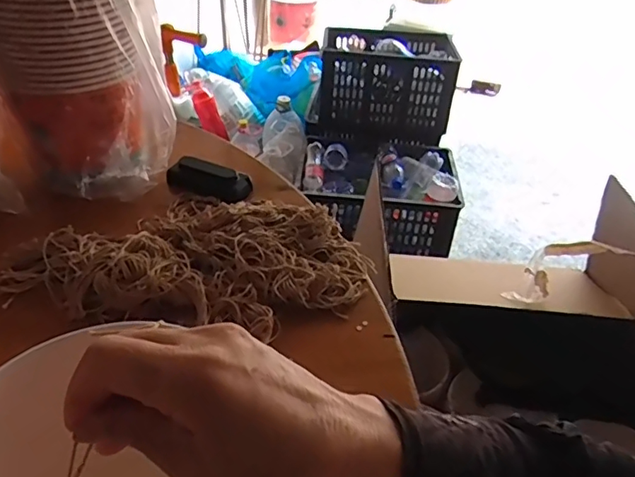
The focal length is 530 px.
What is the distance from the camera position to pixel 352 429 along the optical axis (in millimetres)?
213

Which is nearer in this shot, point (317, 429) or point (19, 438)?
point (317, 429)

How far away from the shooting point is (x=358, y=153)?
180.1 cm

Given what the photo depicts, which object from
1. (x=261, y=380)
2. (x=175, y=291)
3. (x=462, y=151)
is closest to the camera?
(x=261, y=380)

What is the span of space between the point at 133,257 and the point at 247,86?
1.92 m

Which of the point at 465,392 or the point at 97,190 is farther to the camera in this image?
the point at 465,392

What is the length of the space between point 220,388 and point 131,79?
504 mm

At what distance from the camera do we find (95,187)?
60.8 centimetres

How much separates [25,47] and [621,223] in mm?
867

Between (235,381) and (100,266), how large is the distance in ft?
1.18

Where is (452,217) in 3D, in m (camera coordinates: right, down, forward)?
(0.399, -0.061, 1.559)

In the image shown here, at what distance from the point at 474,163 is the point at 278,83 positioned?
2.897 feet

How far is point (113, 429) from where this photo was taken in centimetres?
20.9

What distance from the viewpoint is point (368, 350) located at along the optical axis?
49.1cm

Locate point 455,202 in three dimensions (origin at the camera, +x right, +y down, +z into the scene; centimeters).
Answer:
(40.0, -10.5, 153.1)

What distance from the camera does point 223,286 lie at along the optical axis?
523 millimetres

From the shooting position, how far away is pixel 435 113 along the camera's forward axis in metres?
1.74

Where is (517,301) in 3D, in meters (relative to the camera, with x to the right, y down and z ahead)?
(0.331, 0.105, 0.877)

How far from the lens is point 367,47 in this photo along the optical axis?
6.058 ft

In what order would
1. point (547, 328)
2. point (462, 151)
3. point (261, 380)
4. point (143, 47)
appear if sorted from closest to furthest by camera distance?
point (261, 380) → point (143, 47) → point (547, 328) → point (462, 151)

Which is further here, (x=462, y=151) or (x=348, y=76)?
(x=462, y=151)

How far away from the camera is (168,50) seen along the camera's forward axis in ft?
4.64

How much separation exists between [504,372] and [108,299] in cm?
62.9
